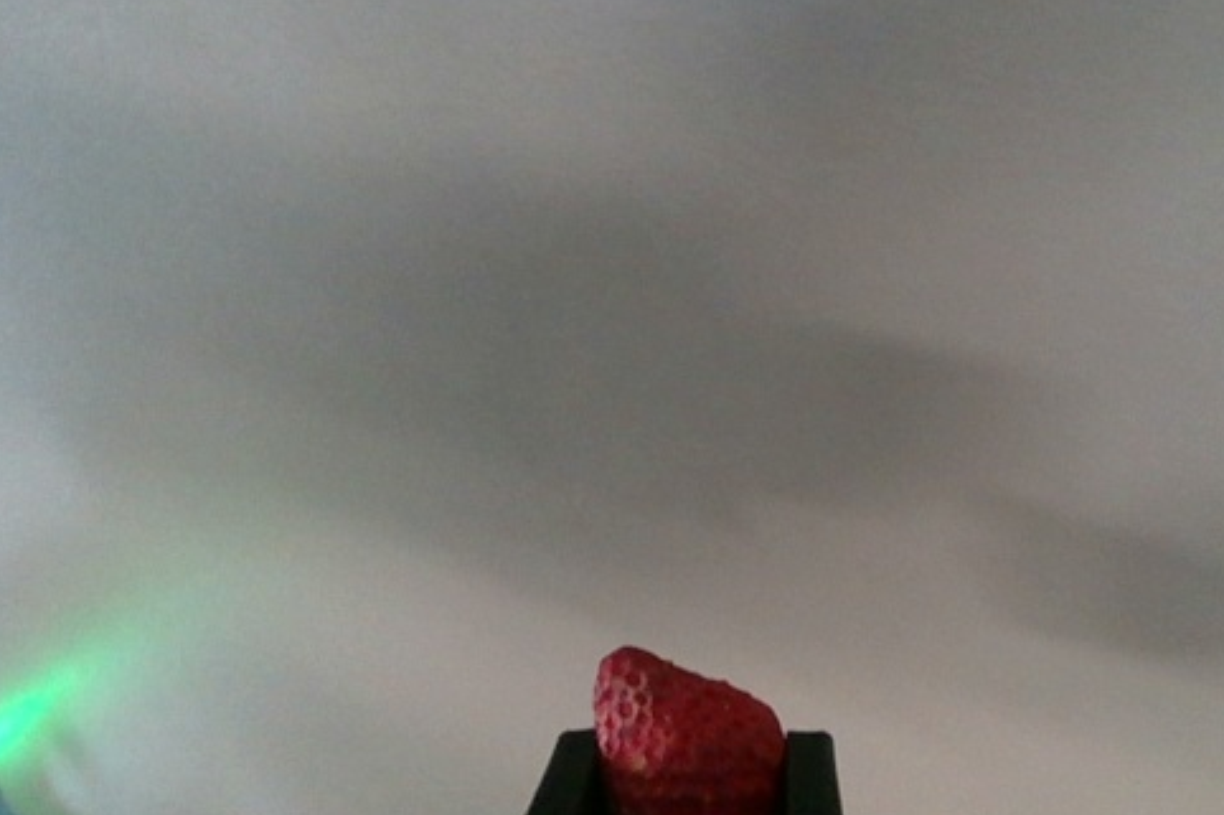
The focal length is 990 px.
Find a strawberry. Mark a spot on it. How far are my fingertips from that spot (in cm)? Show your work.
Where the fingertips would meet: pixel (695, 783), depth ≈ 16.4 cm
Strawberry: pixel (694, 750), depth ≈ 14.2 cm
Forward = object depth - fingertip depth = 14.2 - 16.4 = -2.2 cm
Right of the fingertips ≈ 0.1 cm
Down from the fingertips ≈ -1.3 cm
Straight-line distance = √(forward² + right² + down²) = √((-2.2)² + 0.1² + (-1.3)²) = 2.6 cm
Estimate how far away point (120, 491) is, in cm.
35.0
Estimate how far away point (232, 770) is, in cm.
46.0
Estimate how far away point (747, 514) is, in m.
0.233
